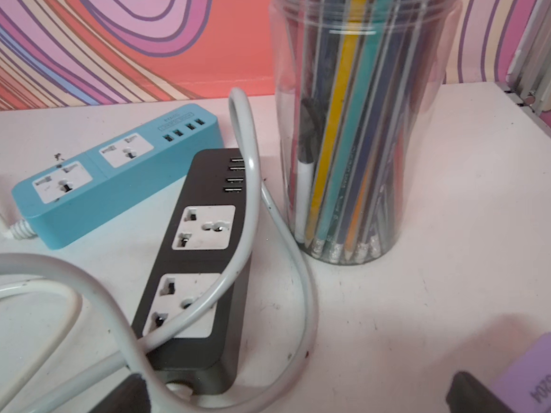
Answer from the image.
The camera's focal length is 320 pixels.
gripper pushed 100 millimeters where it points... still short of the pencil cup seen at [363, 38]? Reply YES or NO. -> NO
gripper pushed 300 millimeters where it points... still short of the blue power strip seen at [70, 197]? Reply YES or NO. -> NO
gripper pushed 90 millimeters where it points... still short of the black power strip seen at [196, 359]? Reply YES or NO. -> NO
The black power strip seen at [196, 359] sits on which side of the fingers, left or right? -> Left
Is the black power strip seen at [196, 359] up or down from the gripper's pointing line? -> Down
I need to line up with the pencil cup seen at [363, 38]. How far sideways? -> 1.0 inches to the right
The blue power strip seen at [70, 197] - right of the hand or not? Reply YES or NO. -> NO
